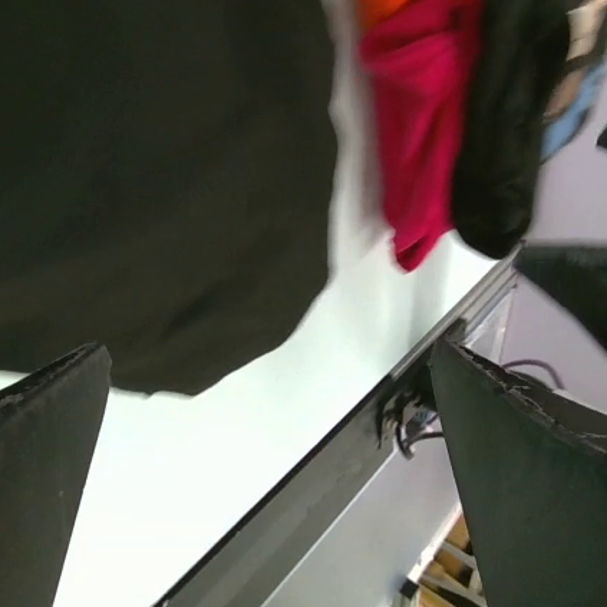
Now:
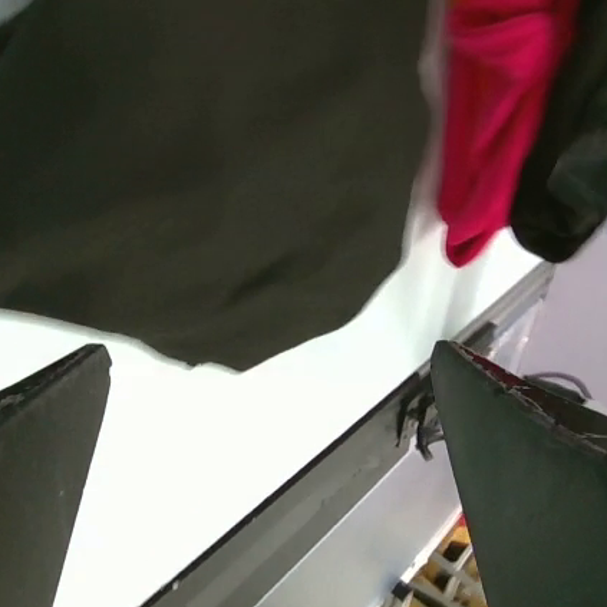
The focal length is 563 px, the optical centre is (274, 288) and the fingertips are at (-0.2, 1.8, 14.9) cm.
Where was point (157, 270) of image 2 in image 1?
[89, 314]
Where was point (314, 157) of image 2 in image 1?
[225, 196]
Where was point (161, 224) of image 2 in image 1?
[85, 273]
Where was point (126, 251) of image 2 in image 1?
[57, 301]
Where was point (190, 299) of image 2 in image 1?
[126, 336]
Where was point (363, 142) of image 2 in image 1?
[271, 177]
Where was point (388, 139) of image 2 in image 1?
[295, 172]
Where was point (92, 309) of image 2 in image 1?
[31, 356]
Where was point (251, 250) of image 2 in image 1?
[178, 286]
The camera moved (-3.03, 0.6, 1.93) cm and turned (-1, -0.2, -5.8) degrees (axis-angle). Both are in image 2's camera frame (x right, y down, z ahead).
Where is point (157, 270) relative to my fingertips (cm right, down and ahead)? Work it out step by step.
In image 1: (89, 314)
Lens distortion: small
With the camera's turn undone = (89, 314) rotated by (1, 0.2, 5.8) degrees = (90, 285)
Parallax in x = 90 - 157 = -67 px
Pixels from centre = 90 - 274 = -184 px
Depth = (focal length × move right - pixels from centre × move ahead) / parallax = (563 × (-3.03) - (-184) × 1.93) / (-67) = (-1705.89 - (-355.12)) / (-67) = -1350.77 / (-67) = 20.2 cm
Right of the camera = (x - centre x) × depth / focal length = (157 - 274) × 20.2 / 563 = -4.2 cm
Down from the camera = (y - centre y) × depth / focal length = (270 - 288) × 20.2 / 563 = -0.6 cm
Offset = (right, down, depth) - fingertips = (-4.2, -0.6, 20.2) - (-0.2, 1.8, 14.9) = (-4.0, -2.4, 5.3) cm
If I closed now, would that point be between the fingertips? no
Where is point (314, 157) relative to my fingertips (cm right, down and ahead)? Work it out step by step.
In image 1: (225, 196)
Lens distortion: small
With the camera's turn undone = (225, 196) rotated by (1, 0.2, 5.8) degrees = (237, 182)
Parallax in x = 237 - 314 = -77 px
Pixels from centre = 237 - 274 = -37 px
Depth = (focal length × move right - pixels from centre × move ahead) / parallax = (563 × (-3.03) - (-37) × 1.93) / (-77) = (-1705.89 - (-71.41)) / (-77) = -1634.48 / (-77) = 21.2 cm
Right of the camera = (x - centre x) × depth / focal length = (314 - 274) × 21.2 / 563 = 1.5 cm
Down from the camera = (y - centre y) × depth / focal length = (157 - 288) × 21.2 / 563 = -4.9 cm
Offset = (right, down, depth) - fingertips = (1.5, -4.9, 21.2) - (-0.2, 1.8, 14.9) = (1.7, -6.7, 6.3) cm
If I closed now, would that point be between the fingertips? no
